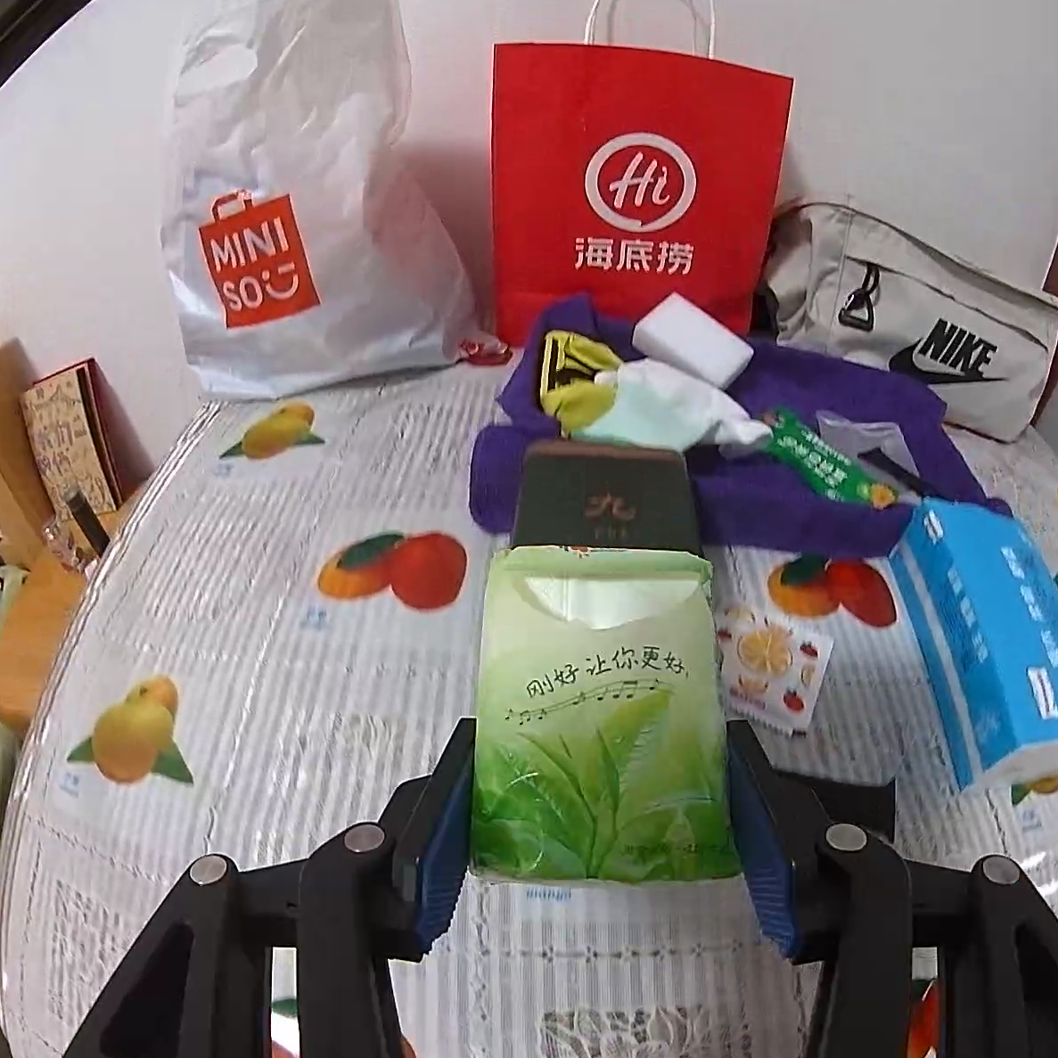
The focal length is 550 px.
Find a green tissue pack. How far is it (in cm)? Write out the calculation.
Location: (600, 715)
Opposite edges: (475, 713), (724, 717)
Size in pixels = sqrt((724 - 475)^2 + (717 - 713)^2) = 249 px
True size: about 5.1 cm
Depth = focal length * true size / size in pixels = 550 * 5.1 / 249 = 11.3 cm
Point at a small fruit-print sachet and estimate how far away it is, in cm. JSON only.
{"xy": [769, 675], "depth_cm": 25.4}
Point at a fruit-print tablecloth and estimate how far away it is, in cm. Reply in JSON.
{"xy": [257, 652], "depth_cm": 23.7}
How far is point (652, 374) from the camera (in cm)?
33.3
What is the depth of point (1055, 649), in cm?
20.7
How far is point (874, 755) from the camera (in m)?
0.234
